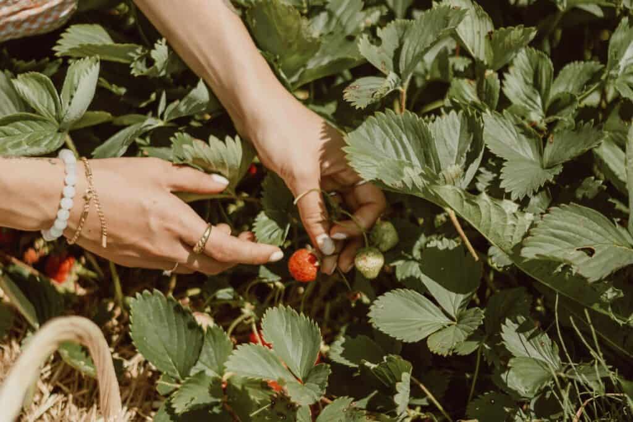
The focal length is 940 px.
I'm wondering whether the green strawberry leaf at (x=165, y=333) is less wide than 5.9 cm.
yes

